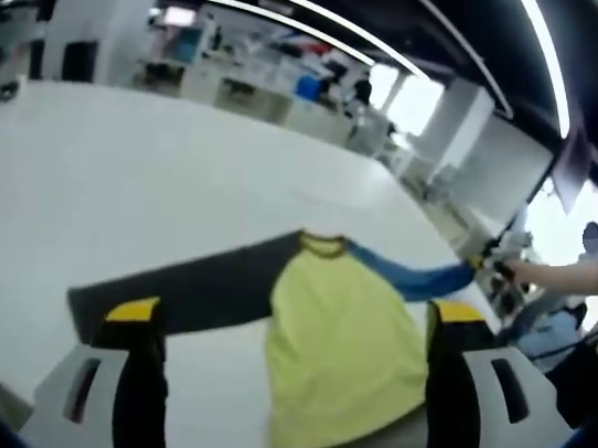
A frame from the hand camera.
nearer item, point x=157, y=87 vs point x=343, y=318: point x=343, y=318
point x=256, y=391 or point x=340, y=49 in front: point x=256, y=391
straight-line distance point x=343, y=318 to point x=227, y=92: 4.92 m
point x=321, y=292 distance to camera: 0.42 m
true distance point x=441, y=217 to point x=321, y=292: 3.87 m
